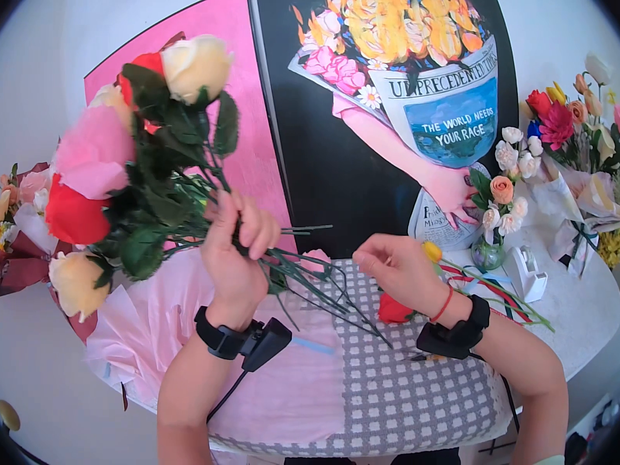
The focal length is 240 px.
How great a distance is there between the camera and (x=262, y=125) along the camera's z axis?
36.0cm

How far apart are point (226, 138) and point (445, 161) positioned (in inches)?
13.92

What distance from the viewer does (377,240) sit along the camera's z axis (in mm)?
259

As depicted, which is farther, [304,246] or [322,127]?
[304,246]

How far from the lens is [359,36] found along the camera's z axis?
0.268m

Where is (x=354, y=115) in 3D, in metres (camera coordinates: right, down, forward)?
(0.070, -0.183, 0.338)

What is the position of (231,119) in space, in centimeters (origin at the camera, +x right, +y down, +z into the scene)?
(-5.9, -8.5, 15.8)

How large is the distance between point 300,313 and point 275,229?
0.695ft

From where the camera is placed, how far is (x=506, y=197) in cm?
27.4

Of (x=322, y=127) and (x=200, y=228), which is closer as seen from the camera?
(x=200, y=228)

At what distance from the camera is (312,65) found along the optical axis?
0.994 feet

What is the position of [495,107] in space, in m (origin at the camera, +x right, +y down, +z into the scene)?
(0.330, -0.219, 0.284)

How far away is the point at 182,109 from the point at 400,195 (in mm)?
359

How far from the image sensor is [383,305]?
12.38 inches

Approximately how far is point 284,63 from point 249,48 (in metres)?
0.067

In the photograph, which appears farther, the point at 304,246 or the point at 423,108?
the point at 304,246

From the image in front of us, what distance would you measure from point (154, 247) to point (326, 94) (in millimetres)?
318

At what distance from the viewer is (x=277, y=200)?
0.426m

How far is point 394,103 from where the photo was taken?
31.7 centimetres

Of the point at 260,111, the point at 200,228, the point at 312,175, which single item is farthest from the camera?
the point at 312,175

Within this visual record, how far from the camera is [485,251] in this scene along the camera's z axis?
0.367m

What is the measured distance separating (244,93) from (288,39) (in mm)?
118

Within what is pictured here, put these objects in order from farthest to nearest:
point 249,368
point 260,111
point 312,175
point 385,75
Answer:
point 312,175 → point 260,111 → point 385,75 → point 249,368
